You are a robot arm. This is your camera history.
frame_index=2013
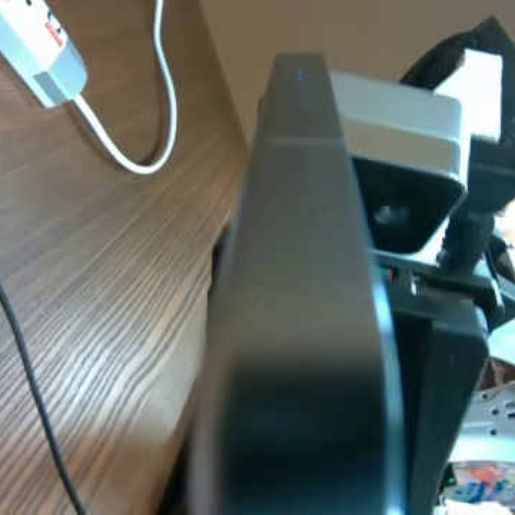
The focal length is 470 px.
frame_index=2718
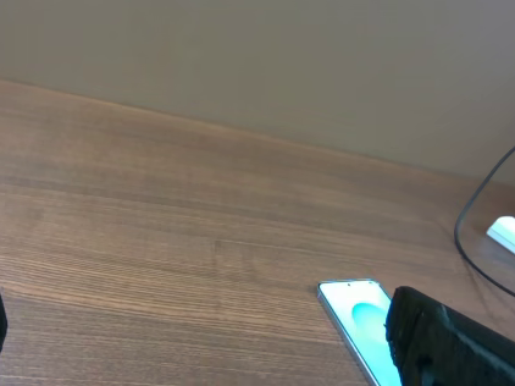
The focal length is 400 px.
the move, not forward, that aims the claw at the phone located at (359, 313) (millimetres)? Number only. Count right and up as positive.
[+137, -191]
